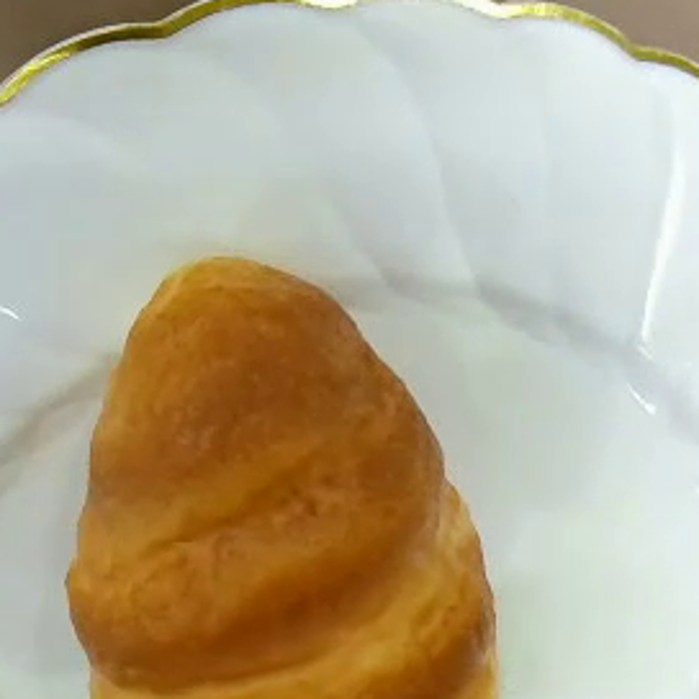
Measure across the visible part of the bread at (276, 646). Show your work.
Actual size ≈ 5.0 cm
Opposite edges: (90, 689), (491, 598)
Size in pixels = √((491 - 90)² + (689 - 598)²) = 411 px
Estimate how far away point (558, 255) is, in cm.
11.4
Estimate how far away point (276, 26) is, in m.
0.095
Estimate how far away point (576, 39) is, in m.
0.098
